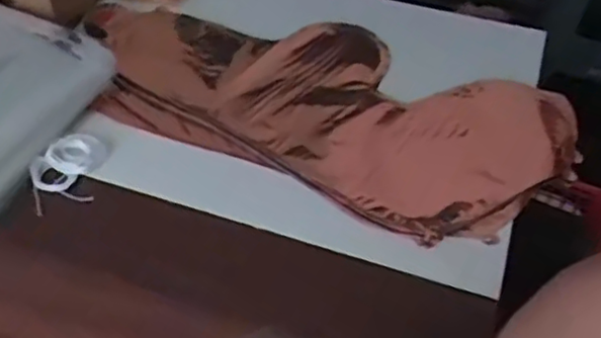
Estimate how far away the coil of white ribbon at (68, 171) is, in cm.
50.2
